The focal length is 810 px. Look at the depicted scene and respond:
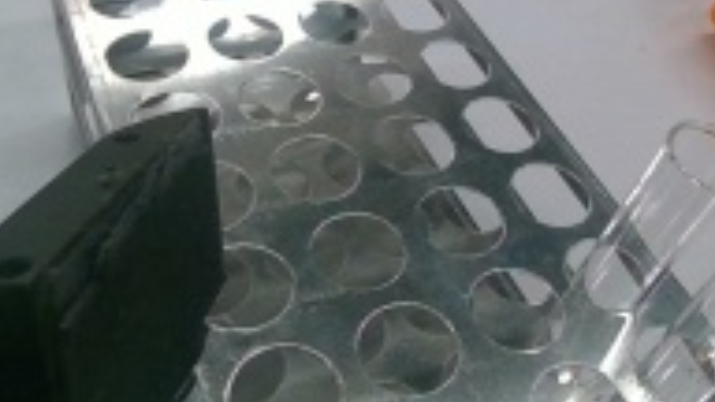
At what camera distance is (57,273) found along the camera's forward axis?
0.222ft

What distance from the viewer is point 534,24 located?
346 mm

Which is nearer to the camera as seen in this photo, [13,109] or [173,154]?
[173,154]

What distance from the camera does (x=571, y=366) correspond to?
0.150m

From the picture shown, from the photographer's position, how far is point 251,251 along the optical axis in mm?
160

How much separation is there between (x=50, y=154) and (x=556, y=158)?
0.166 m

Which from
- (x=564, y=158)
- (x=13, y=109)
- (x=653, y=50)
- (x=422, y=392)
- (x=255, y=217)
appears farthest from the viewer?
(x=653, y=50)

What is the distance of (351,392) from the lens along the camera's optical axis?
14.3 centimetres

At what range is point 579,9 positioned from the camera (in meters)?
0.357

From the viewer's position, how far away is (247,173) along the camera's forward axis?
6.83 inches

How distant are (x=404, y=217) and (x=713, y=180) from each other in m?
0.064

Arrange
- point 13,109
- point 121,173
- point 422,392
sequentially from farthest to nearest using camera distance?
1. point 13,109
2. point 422,392
3. point 121,173

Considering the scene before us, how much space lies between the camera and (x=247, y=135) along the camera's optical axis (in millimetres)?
180

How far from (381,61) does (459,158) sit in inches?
1.44

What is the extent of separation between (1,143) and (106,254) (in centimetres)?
21.9

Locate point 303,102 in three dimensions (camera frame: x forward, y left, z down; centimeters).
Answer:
(18.9, 1.2, -2.3)

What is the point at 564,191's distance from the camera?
0.591ft

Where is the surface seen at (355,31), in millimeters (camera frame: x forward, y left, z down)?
(208, 0, -44)

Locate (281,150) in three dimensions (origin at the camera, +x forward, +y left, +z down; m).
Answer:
(0.178, 0.016, -0.011)

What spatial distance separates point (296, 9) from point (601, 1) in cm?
20.5

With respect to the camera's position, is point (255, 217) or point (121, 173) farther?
point (255, 217)

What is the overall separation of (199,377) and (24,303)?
0.261 feet

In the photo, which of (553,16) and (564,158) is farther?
(553,16)
